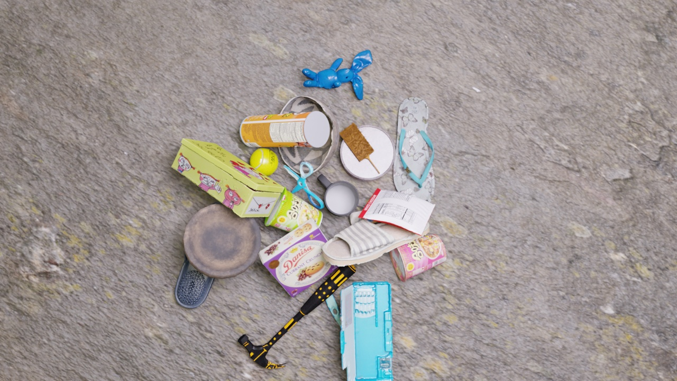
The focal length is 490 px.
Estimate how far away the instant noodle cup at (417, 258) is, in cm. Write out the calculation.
Edge pixels: (394, 268), (444, 244)
Actual span across the view ≈ 12.9 cm
Span in the image = √((444 - 394)² + (268 - 244)²) = 55 px
Distance from the camera = focal length × actual span / span in the image = 490 × 12.9 / 55 = 114.9 cm
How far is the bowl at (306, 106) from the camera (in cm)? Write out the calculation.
Edge pixels: (315, 98), (315, 172)
Actual span across the view ≈ 17.0 cm
Span in the image = 172 - 98 = 74 px
Distance from the camera = focal length × actual span / span in the image = 490 × 17.0 / 74 = 112.6 cm
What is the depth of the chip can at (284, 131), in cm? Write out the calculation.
Edge pixels: (239, 129), (329, 129)
Actual span across the view ≈ 20.0 cm
Span in the image = 329 - 239 = 90 px
Distance from the camera = focal length × actual span / span in the image = 490 × 20.0 / 90 = 108.9 cm
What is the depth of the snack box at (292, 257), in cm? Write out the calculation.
Edge pixels: (271, 274), (327, 239)
Actual span across the view ≈ 14.9 cm
Span in the image = √((327 - 271)² + (274 - 239)²) = 66 px
Distance from the camera = focal length × actual span / span in the image = 490 × 14.9 / 66 = 110.6 cm
